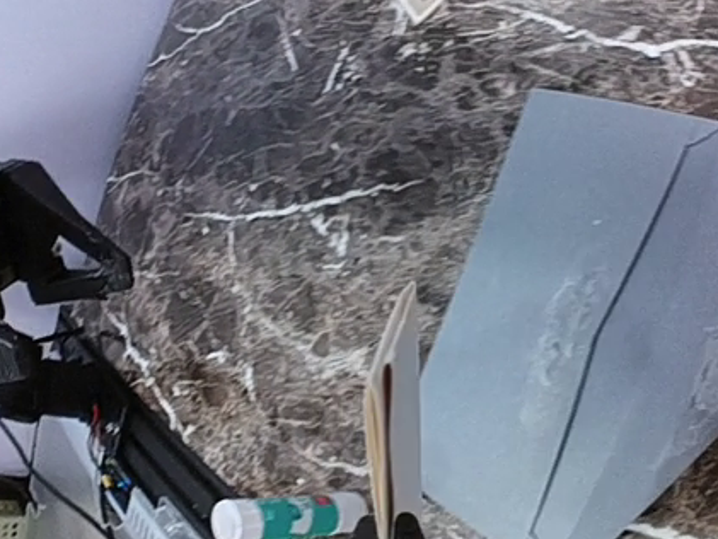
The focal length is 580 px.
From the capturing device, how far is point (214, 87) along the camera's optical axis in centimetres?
55.6

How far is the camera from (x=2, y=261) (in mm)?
232

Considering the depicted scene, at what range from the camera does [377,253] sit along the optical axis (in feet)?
1.146

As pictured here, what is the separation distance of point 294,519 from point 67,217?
18.1cm

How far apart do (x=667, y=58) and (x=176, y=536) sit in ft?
1.594

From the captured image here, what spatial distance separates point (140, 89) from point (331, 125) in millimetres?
431

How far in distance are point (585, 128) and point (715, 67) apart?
0.235 feet

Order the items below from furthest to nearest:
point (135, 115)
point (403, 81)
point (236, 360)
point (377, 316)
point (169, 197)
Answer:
point (135, 115)
point (169, 197)
point (236, 360)
point (403, 81)
point (377, 316)

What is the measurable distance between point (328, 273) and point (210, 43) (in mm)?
358

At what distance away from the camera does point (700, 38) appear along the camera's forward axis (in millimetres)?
229

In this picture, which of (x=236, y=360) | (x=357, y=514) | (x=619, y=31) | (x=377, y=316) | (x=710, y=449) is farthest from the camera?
(x=236, y=360)

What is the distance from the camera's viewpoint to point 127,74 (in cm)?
74.7

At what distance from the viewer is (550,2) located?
0.295 meters

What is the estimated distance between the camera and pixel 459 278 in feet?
0.985

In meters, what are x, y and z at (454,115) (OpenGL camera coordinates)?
(0.055, 0.090, -0.329)

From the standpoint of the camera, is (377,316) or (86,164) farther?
(86,164)

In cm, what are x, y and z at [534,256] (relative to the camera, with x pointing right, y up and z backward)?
(8.4, 0.6, -27.2)

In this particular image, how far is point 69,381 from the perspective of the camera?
563 millimetres

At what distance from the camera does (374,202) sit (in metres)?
0.361

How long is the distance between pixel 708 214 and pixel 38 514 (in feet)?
2.858

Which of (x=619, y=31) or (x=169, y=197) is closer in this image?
(x=619, y=31)

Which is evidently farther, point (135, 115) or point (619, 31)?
point (135, 115)

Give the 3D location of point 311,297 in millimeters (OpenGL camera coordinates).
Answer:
(-31, -18, -383)
